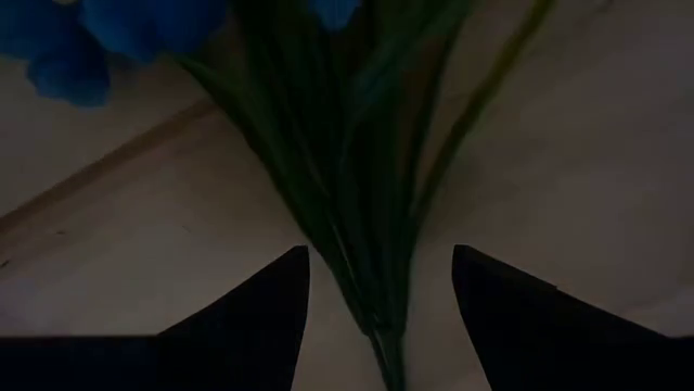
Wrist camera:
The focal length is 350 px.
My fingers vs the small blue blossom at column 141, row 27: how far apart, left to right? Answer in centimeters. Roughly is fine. 5cm left.
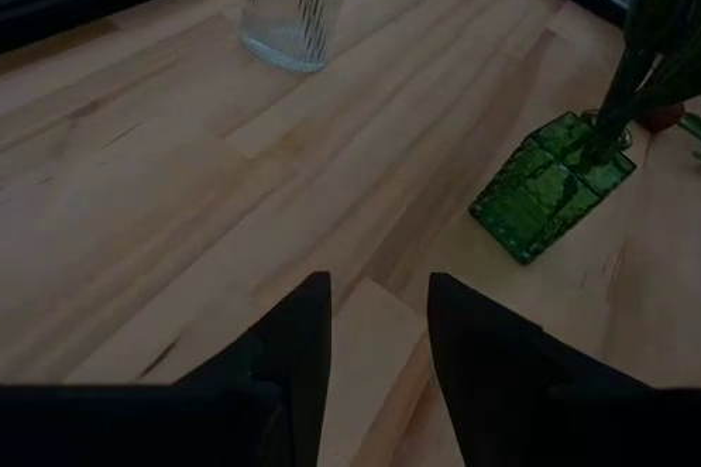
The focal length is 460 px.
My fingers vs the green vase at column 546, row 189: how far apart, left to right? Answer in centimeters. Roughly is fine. 11cm right.
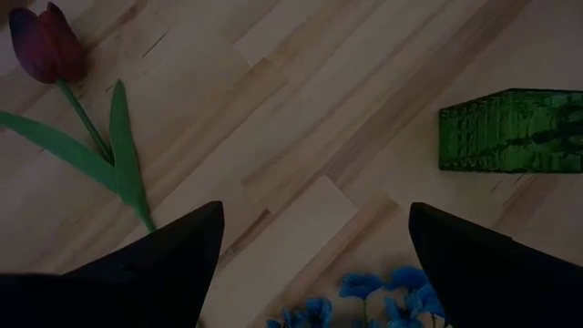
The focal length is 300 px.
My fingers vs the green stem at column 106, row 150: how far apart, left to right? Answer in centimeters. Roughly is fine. 15cm left.
